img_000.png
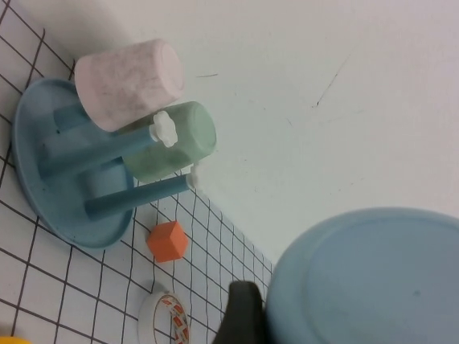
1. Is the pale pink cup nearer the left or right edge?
left
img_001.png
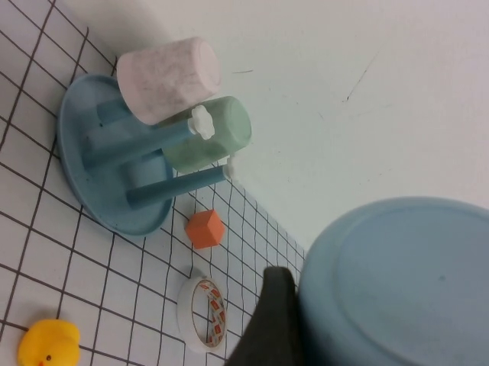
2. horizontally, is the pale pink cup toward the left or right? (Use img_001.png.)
left
